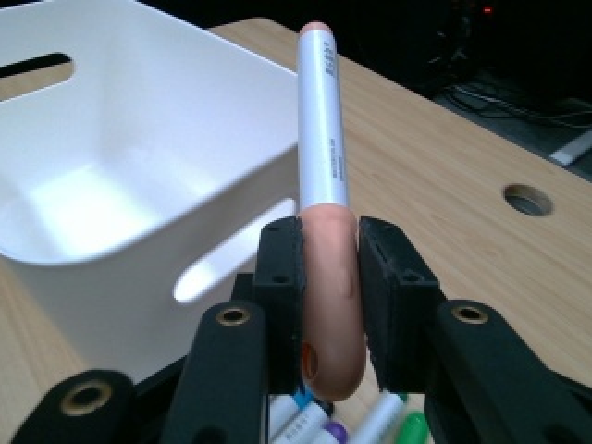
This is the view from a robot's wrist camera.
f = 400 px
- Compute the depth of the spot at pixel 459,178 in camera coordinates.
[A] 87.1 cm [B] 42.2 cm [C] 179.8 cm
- B
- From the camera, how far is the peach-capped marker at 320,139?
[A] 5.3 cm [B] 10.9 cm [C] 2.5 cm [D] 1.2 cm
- B
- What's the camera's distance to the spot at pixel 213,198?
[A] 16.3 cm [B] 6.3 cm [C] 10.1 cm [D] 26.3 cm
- A
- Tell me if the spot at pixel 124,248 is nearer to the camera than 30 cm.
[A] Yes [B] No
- A
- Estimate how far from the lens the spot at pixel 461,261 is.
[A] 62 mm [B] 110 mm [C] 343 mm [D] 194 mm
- C
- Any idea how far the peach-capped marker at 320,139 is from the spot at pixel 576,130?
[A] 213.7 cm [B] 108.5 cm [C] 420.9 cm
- A
